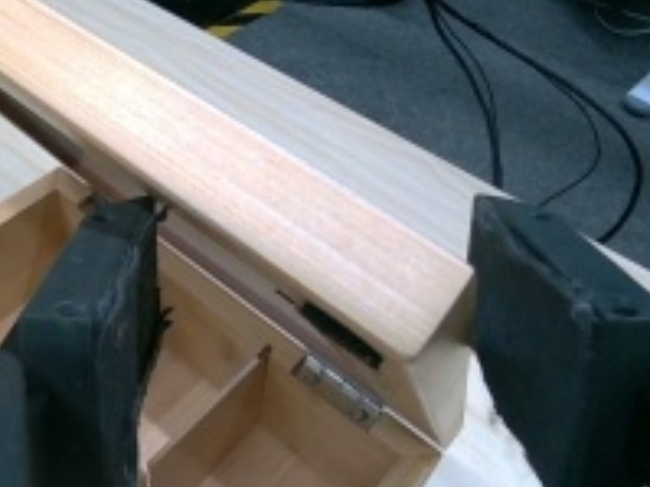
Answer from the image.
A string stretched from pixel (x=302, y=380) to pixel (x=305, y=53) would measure 1.35 m.
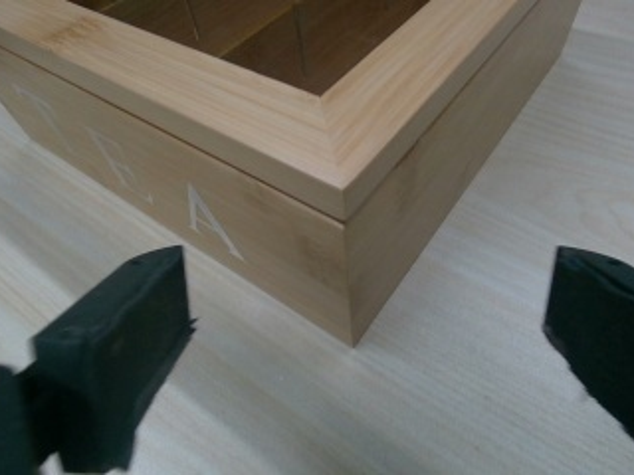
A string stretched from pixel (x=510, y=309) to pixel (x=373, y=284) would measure 0.06 m.
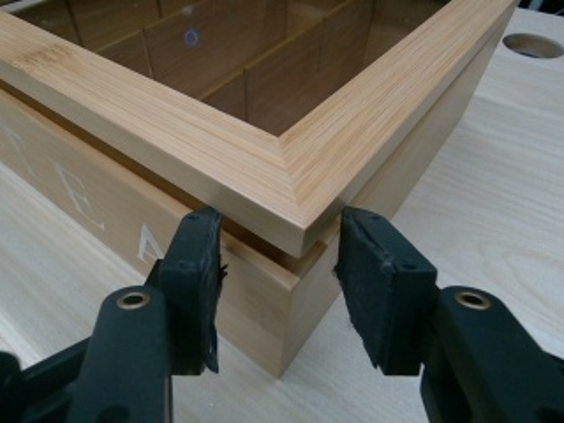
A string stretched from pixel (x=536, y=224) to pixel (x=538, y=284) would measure 0.04 m.
